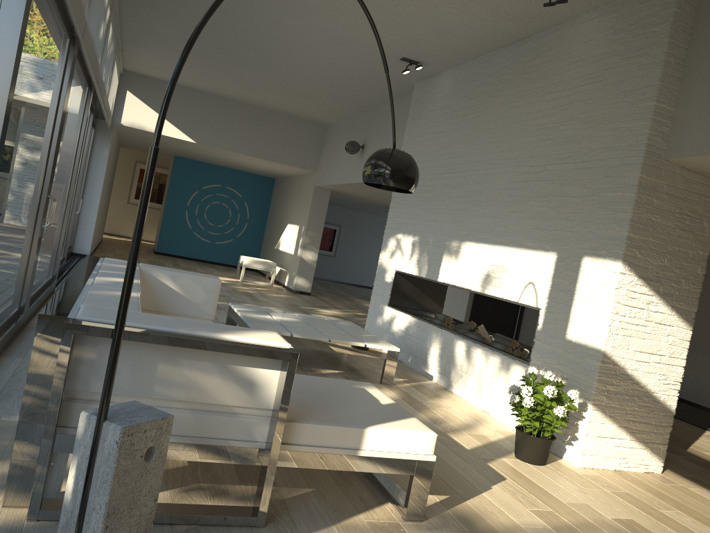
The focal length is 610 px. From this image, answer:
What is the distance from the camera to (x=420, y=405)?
452cm

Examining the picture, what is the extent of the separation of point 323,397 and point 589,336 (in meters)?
1.97

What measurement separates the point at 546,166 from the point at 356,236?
1166 cm

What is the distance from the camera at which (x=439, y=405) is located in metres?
4.64

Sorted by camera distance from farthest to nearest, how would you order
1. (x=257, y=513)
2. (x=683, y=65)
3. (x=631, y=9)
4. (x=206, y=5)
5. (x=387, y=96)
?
1. (x=387, y=96)
2. (x=206, y=5)
3. (x=631, y=9)
4. (x=683, y=65)
5. (x=257, y=513)

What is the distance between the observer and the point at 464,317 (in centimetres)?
917

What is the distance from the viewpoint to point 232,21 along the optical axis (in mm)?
6282

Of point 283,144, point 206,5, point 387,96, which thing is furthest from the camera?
point 283,144

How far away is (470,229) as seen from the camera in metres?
5.42

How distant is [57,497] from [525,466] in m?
2.52

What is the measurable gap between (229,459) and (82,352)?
641 mm

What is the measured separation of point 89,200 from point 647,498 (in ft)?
29.2

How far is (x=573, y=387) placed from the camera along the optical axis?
3908 millimetres

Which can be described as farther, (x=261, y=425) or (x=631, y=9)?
(x=631, y=9)

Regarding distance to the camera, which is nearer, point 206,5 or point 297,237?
point 206,5

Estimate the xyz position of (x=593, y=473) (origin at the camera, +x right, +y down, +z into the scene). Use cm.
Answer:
(144, 129, 370)

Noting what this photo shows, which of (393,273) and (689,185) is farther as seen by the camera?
(393,273)

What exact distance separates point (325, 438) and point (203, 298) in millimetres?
2011

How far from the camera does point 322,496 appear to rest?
258 cm

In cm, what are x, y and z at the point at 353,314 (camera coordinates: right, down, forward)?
(-2, 87, 965)

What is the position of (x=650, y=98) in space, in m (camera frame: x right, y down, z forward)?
(1.80, -0.97, 3.74)

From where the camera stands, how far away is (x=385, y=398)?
2.95 meters

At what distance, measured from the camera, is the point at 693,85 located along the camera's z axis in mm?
3668
